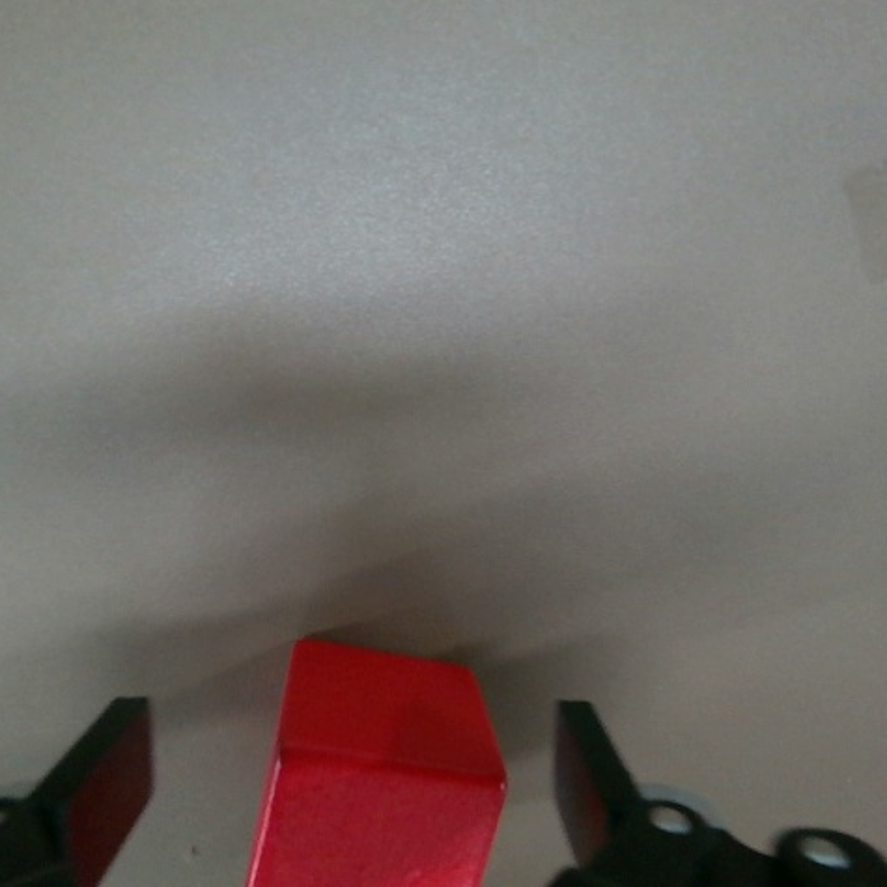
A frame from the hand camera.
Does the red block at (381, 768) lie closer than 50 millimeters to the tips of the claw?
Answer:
yes
